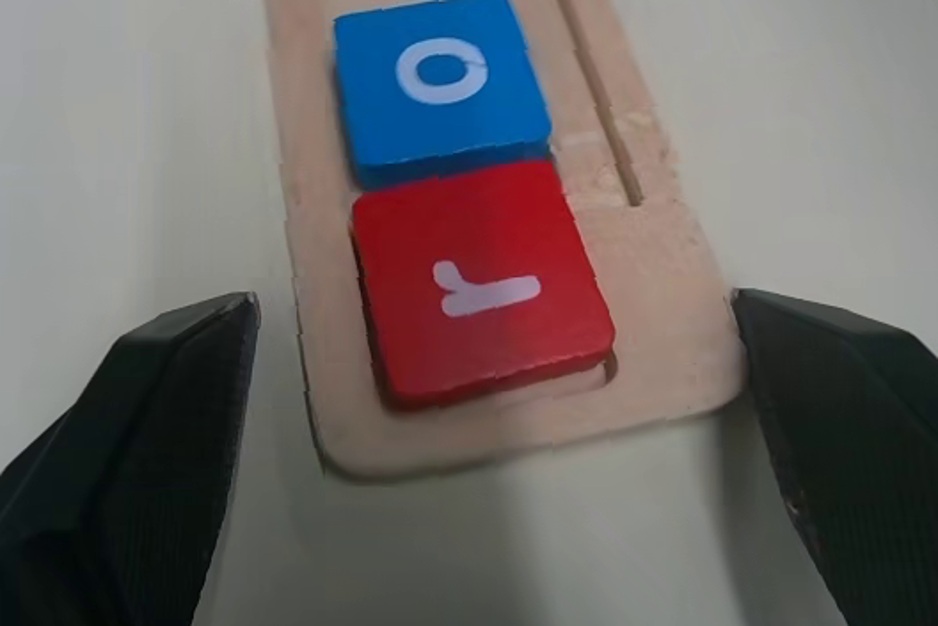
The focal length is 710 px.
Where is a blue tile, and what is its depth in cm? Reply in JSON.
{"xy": [441, 93], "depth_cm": 10.2}
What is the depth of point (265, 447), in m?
0.098
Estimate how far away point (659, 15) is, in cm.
12.4
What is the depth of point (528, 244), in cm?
9.7
